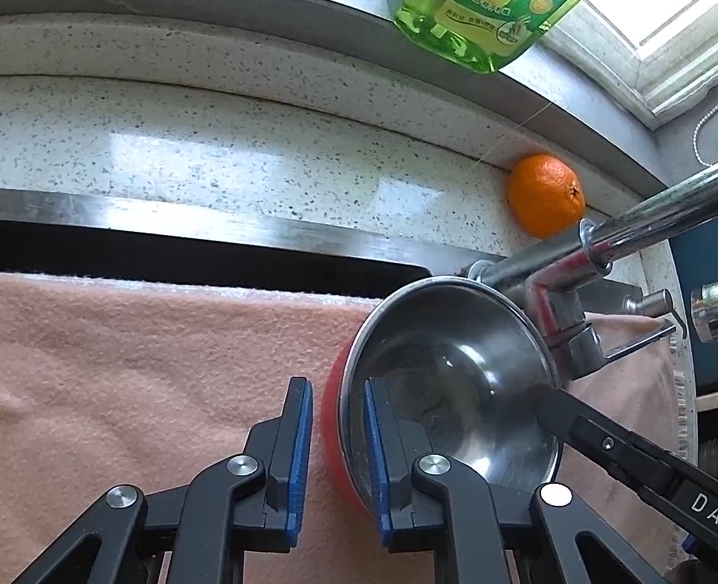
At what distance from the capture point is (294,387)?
114 mm

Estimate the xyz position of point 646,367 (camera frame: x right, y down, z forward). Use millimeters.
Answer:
(280, 73, 307)

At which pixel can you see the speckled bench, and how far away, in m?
(86, 141), 0.187 m

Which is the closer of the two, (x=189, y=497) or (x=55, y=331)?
(x=189, y=497)

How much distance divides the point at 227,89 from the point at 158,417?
0.212 meters

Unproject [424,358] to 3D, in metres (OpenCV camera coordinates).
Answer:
(0.030, 0.030, 0.179)

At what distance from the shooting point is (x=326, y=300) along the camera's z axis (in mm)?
191

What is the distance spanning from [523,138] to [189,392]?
0.312 metres

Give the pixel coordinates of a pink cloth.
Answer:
(55,373)

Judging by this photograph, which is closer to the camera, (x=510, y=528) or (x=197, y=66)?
(x=510, y=528)

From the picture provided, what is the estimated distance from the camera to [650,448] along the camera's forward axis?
0.372 ft

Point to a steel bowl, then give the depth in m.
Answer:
(452, 373), 0.183 m

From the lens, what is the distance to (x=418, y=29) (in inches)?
7.92

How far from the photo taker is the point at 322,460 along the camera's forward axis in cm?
16.3

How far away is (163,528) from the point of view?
0.202ft

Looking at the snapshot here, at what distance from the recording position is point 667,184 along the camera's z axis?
0.393 metres

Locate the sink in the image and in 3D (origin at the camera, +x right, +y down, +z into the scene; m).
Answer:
(151, 250), at (-0.110, -0.022, 0.191)

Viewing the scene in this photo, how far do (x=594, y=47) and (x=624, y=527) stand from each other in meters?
0.495

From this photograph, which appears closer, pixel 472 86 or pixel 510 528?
pixel 510 528

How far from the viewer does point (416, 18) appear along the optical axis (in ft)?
0.643

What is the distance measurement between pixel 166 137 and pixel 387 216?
0.154 metres
